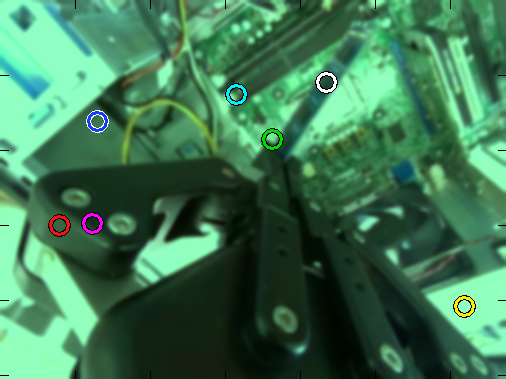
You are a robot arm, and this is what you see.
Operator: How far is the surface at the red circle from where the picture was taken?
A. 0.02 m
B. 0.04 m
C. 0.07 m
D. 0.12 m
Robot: C
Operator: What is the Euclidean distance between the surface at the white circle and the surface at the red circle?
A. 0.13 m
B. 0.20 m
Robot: A
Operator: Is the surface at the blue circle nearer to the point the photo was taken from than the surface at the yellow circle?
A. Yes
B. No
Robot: B
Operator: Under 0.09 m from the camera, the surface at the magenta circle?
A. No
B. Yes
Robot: B
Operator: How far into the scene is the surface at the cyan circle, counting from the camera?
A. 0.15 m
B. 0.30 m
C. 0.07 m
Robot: B
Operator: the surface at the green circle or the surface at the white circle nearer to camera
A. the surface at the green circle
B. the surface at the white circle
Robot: B
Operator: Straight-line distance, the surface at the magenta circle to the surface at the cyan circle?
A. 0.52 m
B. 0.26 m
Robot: B
